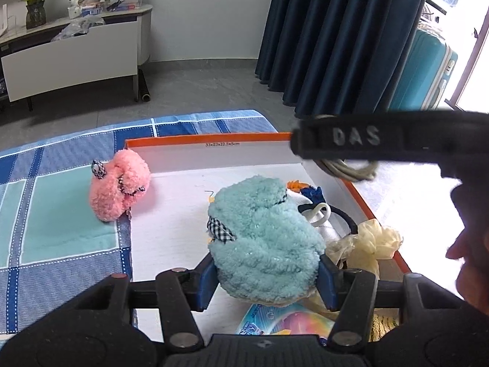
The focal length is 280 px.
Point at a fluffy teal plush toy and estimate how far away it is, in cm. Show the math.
Position in the image: (264, 238)
Edge pixels: (213, 259), (312, 226)
Size in the image = √((312 − 213)² + (259 − 226)²) = 104 px
Real size ≈ 5.1 cm
Depth = focal length × real size ÷ size in the image = 280 × 5.1 ÷ 104 = 13.7 cm
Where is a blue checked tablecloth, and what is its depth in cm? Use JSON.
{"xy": [46, 223], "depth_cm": 22.0}
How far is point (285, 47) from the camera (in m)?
1.231
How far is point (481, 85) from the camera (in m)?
1.636
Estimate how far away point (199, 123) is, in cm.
39.1
